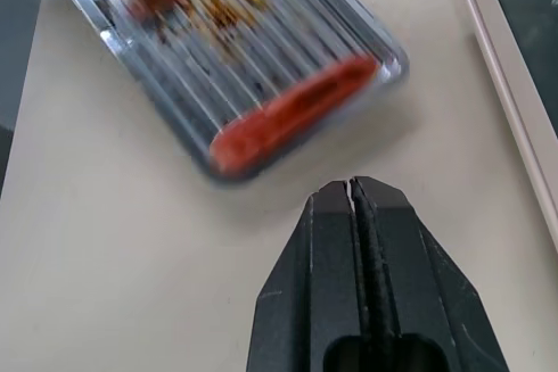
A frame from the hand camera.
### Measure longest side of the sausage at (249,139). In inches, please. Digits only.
3.9

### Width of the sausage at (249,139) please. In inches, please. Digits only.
0.8

